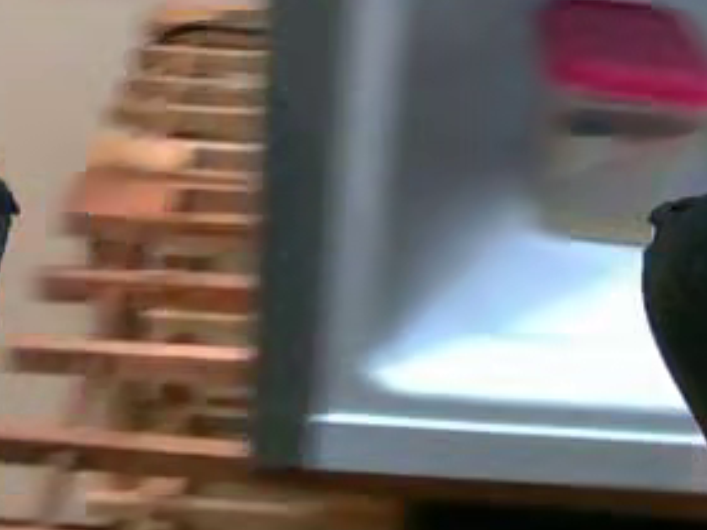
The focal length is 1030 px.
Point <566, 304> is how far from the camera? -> Around 365 mm.
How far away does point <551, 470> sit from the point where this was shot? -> Roughly 339 mm.
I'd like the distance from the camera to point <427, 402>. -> I'd say 327 mm.
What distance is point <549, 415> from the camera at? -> Looks like 330 mm.
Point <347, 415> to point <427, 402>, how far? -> It comes to 25 mm.
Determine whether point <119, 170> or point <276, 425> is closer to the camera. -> Point <276, 425> is nearer the lens.
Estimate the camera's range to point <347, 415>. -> Point <347, 415> sits about 329 mm away.
